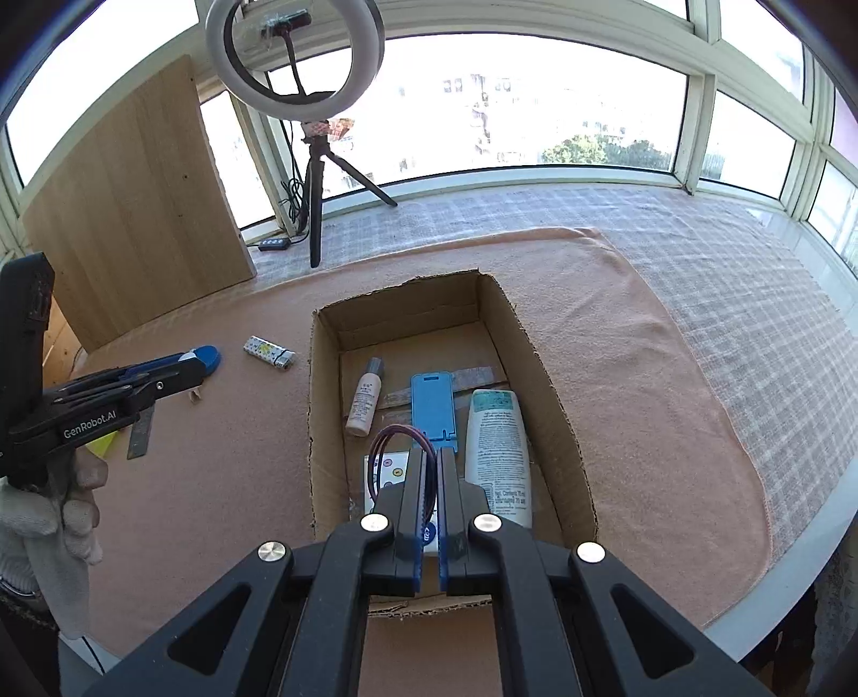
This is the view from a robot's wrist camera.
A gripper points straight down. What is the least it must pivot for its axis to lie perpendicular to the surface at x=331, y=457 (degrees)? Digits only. 86
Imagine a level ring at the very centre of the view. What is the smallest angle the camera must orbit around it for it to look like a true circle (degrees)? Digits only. 40
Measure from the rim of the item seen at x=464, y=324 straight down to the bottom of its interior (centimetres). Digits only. 5.8
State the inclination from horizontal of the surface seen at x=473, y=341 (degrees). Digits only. 3
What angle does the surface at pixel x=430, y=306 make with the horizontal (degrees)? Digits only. 80
